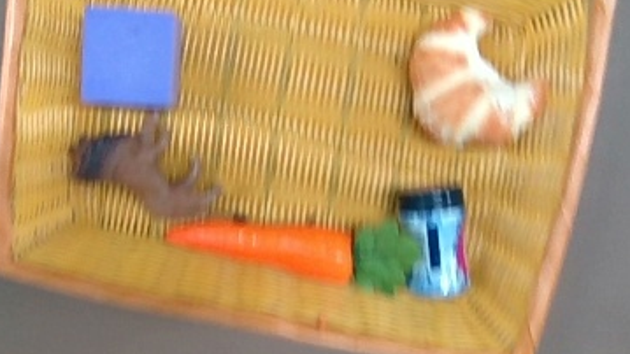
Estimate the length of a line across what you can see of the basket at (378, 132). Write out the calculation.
True size ≈ 39.5 cm
Edge pixels: (3, 57), (583, 173)
Size in the image = √((583 − 3)² + (173 − 57)²) = 591 px
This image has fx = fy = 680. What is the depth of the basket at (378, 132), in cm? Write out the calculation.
Depth = focal length × true size / size in the image = 680 × 39.5 / 591 = 45.4 cm
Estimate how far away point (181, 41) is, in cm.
50.2
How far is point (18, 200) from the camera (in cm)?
47.0
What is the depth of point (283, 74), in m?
0.510
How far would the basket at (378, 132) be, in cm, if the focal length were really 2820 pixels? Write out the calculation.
Depth = focal length × true size / size in the image = 2820 × 39.5 / 591 = 188.5 cm
